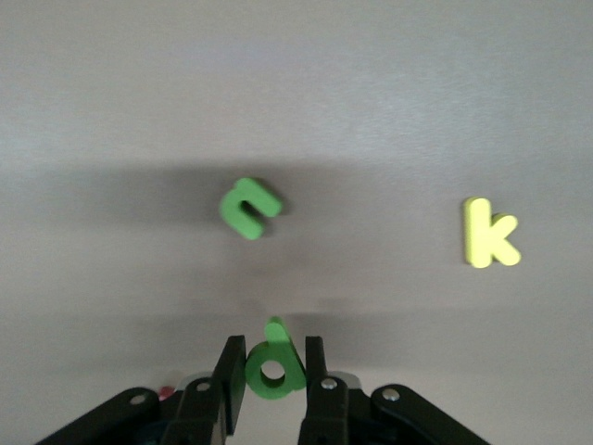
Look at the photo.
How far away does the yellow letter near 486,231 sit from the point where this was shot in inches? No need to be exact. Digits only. 7
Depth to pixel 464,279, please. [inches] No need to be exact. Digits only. 7
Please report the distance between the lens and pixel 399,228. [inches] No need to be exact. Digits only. 7
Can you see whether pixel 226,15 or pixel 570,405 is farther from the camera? pixel 570,405
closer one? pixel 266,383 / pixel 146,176 pixel 266,383
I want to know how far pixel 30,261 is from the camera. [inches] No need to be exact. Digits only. 7
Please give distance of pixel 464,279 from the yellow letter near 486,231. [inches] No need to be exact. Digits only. 1
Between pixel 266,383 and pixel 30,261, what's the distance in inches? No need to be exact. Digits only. 5
